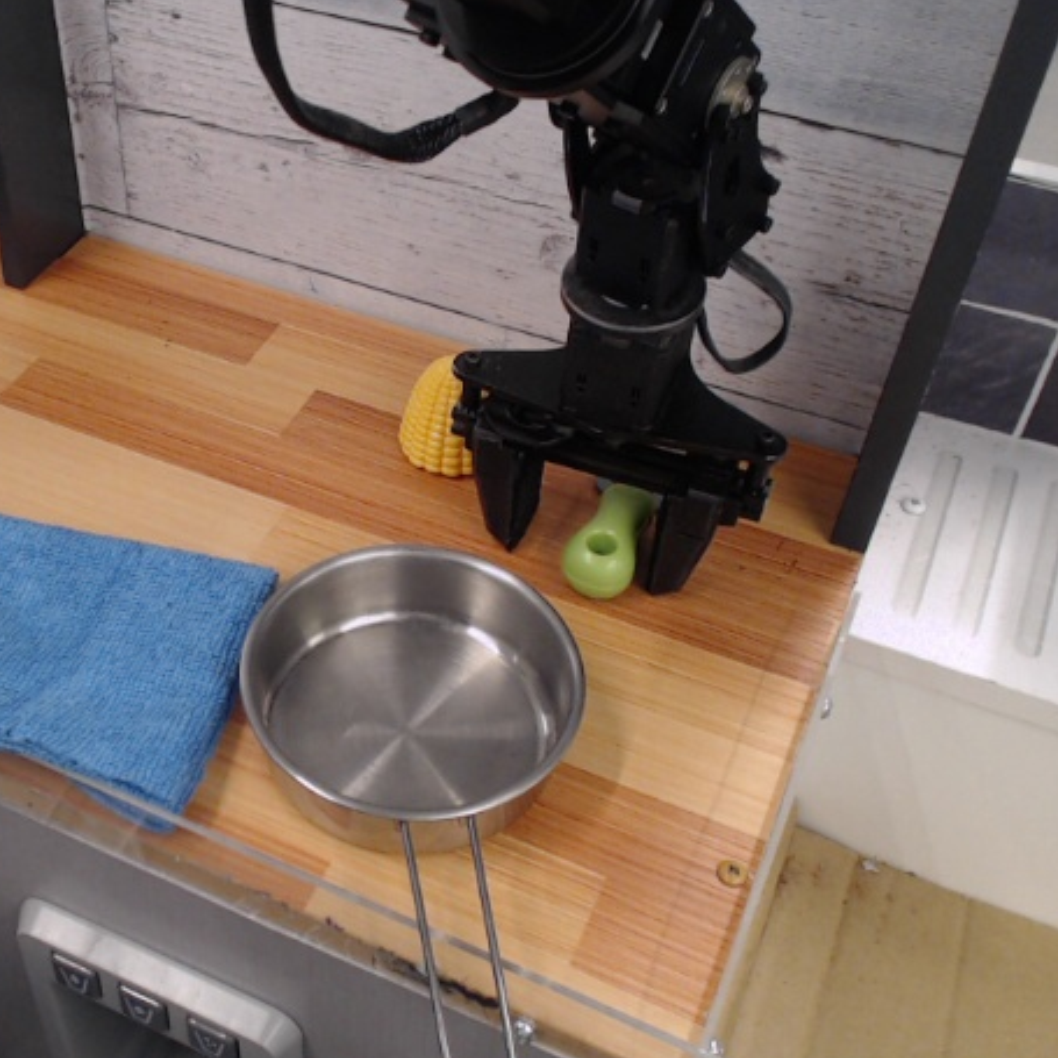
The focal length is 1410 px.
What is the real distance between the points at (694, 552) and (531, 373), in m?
0.076
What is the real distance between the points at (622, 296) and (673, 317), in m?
0.015
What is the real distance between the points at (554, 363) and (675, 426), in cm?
4.4
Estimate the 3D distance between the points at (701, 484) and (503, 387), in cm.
6.7
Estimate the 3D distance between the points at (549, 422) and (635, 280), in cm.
7.9
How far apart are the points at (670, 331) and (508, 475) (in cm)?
8.4
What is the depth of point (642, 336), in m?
0.384
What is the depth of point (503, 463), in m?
0.449
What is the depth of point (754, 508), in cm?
43.0
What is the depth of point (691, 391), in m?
0.431
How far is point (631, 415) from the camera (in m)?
0.415
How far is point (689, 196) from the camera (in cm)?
36.5
